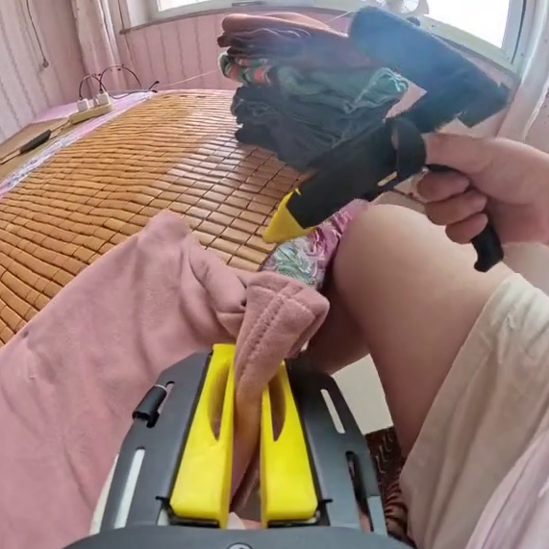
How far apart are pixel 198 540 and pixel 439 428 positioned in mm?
191

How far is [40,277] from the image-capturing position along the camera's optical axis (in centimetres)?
31.9

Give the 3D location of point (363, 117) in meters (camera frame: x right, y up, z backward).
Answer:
(0.168, 0.302, -0.469)

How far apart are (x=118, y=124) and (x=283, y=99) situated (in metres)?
0.59

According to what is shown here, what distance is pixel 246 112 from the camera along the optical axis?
20.31 inches

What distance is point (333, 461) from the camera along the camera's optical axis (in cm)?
6.2

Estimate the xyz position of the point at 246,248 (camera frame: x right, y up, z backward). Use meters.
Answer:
(-0.035, 0.034, -0.348)

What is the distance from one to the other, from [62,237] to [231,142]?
38.5 centimetres

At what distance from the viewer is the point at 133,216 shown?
1.303 feet

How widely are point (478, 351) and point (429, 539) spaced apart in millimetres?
141

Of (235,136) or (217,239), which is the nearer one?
(217,239)

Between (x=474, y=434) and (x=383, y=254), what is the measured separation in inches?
7.72

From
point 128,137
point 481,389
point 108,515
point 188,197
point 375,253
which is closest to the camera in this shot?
point 108,515

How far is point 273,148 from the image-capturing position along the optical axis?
1.709ft

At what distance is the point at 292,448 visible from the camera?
0.217 ft

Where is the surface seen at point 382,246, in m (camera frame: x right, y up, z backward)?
(0.118, 0.034, -0.291)

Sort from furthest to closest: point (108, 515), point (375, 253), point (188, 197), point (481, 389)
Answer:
point (188, 197) > point (375, 253) > point (481, 389) > point (108, 515)

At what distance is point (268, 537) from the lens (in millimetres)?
37

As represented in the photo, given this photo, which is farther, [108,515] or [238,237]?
[238,237]

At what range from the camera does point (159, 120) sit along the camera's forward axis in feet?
2.31

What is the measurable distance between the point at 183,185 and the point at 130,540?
488 mm

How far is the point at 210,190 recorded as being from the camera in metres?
0.44

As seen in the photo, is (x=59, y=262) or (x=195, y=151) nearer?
(x=59, y=262)
